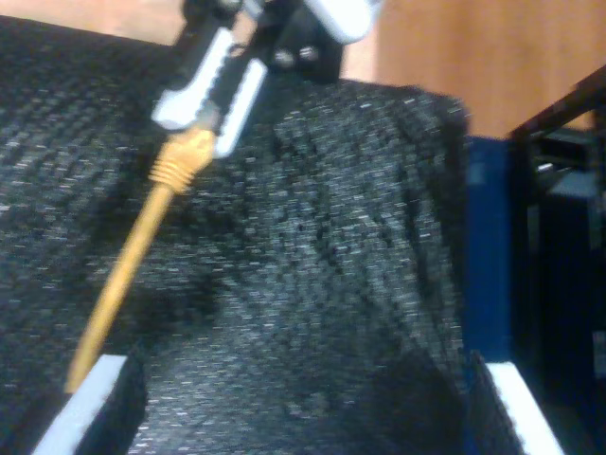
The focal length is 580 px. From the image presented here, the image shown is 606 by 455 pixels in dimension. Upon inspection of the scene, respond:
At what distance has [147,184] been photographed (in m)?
0.500

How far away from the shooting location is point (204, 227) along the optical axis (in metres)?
0.509

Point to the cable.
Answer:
(133, 257)

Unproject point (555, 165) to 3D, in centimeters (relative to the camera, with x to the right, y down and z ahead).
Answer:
(27.9, -6.8, 66.0)

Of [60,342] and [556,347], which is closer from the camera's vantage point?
[60,342]

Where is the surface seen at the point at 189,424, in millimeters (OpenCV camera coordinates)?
(-98, 163, 476)

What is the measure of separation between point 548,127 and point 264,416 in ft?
1.369

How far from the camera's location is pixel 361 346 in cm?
53.2

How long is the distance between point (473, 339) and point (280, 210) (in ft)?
0.827

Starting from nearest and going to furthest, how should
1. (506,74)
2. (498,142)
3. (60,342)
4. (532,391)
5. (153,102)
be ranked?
(60,342) → (153,102) → (532,391) → (498,142) → (506,74)

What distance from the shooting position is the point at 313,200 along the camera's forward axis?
0.540 metres

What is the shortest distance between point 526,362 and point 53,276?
0.463m

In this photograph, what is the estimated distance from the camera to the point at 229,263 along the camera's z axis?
51.0cm

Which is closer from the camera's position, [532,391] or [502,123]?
[532,391]

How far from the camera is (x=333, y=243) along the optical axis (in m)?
0.540

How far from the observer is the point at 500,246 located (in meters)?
0.641

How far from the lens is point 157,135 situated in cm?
51.0

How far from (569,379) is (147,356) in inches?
16.30
